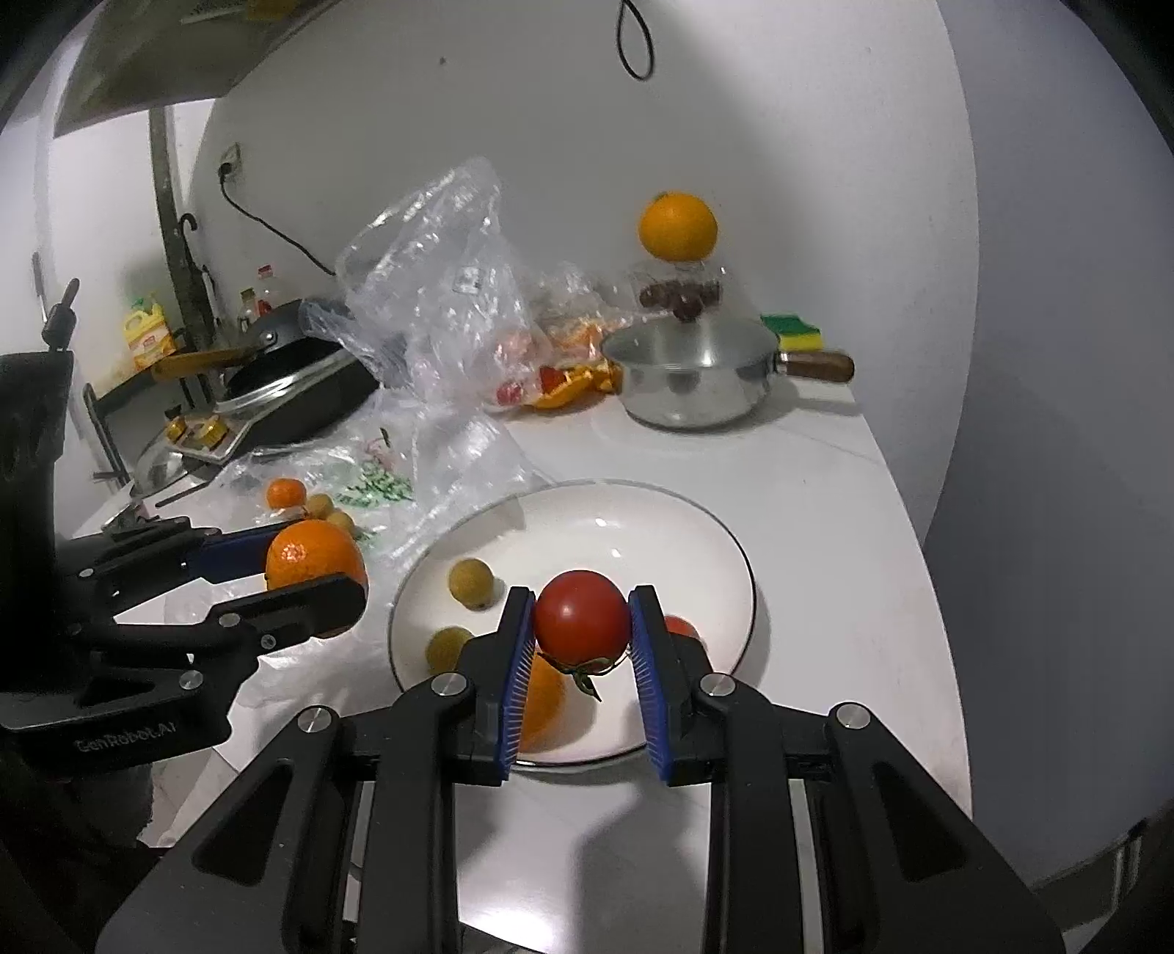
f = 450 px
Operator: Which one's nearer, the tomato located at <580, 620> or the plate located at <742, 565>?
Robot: The tomato.
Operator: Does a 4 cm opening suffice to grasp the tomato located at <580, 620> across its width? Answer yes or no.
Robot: Yes.
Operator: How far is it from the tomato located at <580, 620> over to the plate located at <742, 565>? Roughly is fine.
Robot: Roughly 12 cm.
